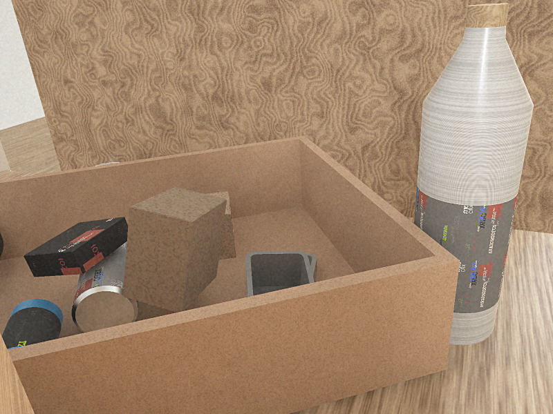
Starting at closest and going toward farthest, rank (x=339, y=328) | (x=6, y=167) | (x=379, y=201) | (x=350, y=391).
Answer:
(x=339, y=328), (x=350, y=391), (x=379, y=201), (x=6, y=167)

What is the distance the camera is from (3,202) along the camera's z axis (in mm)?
624

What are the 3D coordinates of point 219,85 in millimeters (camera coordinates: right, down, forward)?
(-118, -251, 921)

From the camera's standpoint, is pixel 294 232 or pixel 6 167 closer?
pixel 294 232

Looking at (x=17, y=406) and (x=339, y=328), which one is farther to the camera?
(x=339, y=328)

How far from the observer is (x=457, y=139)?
14.37 inches

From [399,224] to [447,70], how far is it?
0.473 feet

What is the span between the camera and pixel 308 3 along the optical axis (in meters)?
0.784

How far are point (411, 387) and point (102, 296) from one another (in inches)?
12.39

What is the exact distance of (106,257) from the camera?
0.512 metres

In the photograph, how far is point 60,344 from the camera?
30.7 centimetres

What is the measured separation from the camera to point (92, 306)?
1.515 ft

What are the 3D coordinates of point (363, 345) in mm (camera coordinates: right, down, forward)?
(73, 117, 376)

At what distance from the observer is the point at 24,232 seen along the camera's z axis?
0.648 meters

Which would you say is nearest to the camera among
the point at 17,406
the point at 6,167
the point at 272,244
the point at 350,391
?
the point at 17,406

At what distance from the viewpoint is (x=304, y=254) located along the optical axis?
1.582 ft

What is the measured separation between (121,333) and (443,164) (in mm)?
289

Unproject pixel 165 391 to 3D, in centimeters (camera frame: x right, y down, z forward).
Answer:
(-8.4, 14.1, 34.0)

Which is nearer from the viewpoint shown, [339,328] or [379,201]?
[339,328]

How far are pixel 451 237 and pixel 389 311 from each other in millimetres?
94

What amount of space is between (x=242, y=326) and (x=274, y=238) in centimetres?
32.9

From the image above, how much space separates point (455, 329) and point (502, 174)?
16.4cm

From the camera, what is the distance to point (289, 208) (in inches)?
29.46
